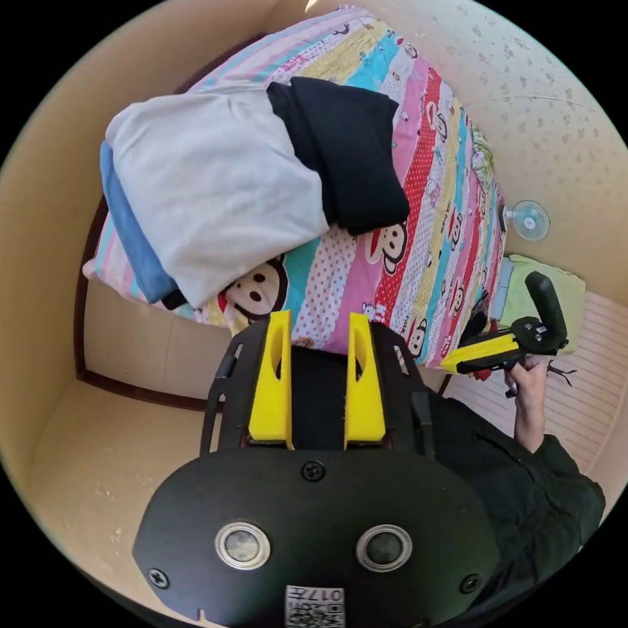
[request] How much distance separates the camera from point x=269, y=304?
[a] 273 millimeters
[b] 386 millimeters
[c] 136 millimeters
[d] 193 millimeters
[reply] b
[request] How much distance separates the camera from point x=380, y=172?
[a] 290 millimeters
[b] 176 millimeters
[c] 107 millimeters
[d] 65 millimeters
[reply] a
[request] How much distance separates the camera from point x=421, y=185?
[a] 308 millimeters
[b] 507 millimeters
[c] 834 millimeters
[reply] b
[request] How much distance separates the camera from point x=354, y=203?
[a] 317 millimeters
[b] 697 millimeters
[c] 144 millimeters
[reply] a
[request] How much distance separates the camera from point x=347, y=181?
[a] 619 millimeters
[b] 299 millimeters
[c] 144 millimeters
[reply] b
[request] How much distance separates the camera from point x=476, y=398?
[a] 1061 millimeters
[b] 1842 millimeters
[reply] b
